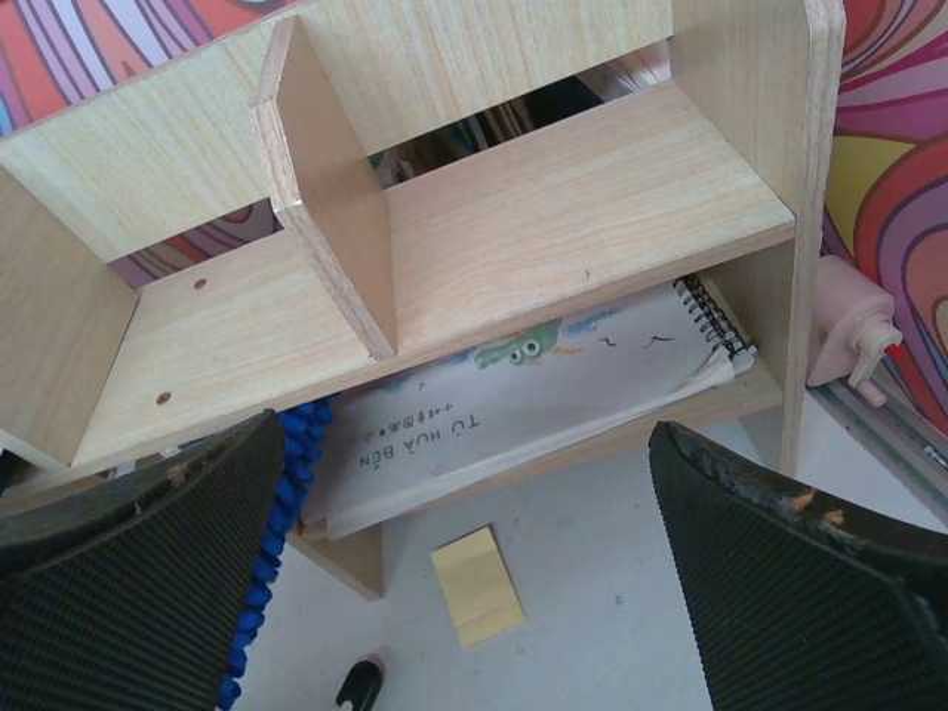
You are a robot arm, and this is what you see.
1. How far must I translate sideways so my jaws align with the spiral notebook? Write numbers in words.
Left: one inch.
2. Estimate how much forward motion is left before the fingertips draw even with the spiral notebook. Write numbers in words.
Five inches.
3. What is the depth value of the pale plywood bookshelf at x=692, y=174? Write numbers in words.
Eleven inches.
